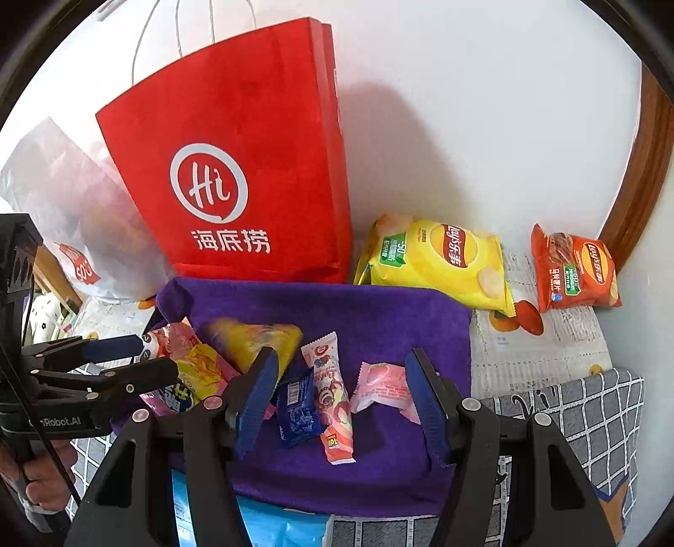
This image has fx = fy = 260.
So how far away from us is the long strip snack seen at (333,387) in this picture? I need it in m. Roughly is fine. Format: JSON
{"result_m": 0.20}
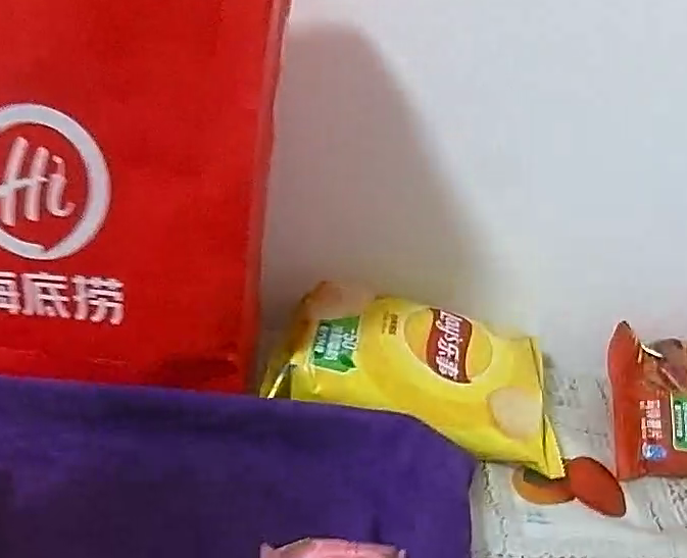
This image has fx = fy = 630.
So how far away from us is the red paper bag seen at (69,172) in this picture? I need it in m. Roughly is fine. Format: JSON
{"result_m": 0.28}
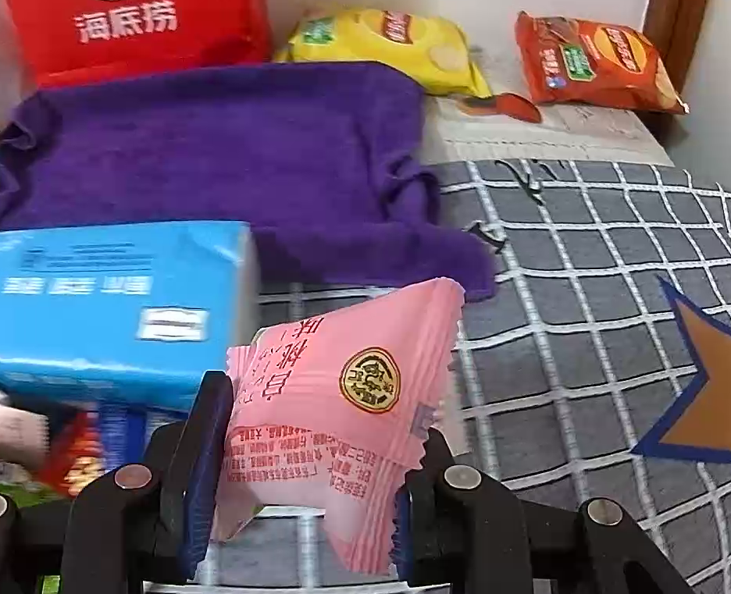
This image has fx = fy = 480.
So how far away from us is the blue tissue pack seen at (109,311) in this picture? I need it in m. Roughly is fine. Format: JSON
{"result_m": 0.18}
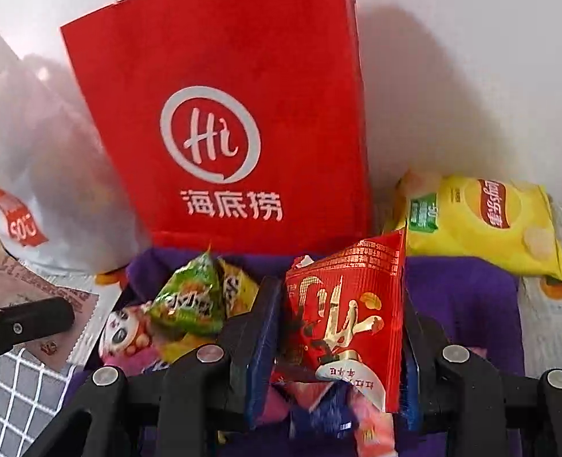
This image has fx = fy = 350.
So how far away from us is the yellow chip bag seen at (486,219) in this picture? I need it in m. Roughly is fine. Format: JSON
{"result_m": 0.28}
